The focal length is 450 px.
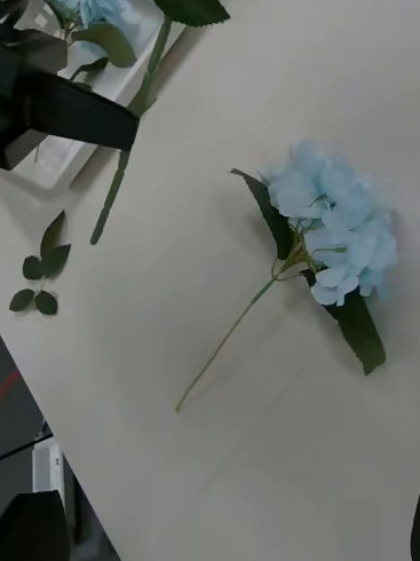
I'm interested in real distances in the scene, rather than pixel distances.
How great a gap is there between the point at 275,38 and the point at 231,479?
1.635 feet

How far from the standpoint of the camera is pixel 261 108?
521 mm

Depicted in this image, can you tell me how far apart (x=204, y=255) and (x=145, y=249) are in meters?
0.09

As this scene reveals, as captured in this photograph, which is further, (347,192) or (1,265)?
(1,265)

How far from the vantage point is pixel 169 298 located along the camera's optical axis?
51.0cm

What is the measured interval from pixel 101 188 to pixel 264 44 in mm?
287

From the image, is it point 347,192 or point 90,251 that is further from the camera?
point 90,251

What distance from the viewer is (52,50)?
0.28 m

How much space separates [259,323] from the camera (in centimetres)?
43.9

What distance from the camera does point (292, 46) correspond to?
1.717 ft

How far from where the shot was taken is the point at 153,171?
58.9cm

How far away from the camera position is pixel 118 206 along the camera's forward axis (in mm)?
606

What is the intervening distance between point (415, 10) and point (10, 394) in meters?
1.85

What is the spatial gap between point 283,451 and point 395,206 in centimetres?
24.0

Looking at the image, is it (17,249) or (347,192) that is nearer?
(347,192)

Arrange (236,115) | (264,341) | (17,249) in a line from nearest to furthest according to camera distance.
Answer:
(264,341) → (236,115) → (17,249)

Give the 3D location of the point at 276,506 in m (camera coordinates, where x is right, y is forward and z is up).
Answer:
(0.057, 0.378, -0.193)

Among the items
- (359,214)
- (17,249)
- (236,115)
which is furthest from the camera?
(17,249)

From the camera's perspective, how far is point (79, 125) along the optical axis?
0.28 m

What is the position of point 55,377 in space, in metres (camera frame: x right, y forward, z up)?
(-0.195, 0.574, -0.122)

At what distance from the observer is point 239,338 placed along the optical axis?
1.462 feet

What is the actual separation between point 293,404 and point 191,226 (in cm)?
23.6

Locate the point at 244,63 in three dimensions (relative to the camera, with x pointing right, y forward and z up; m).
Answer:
(0.043, 0.559, 0.271)
